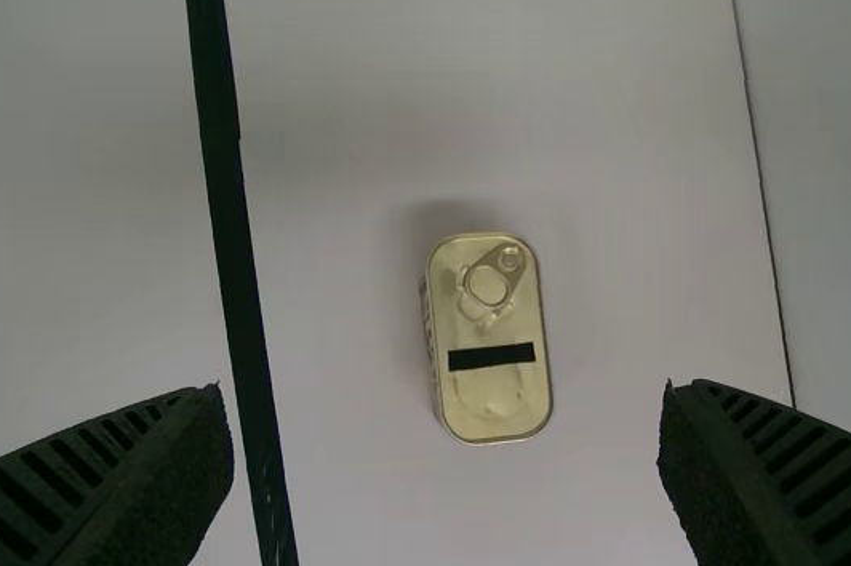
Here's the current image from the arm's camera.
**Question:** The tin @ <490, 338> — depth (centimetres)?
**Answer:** 30 cm

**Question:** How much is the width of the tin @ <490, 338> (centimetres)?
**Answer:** 6 cm

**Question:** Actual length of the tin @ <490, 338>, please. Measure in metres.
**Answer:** 0.10 m

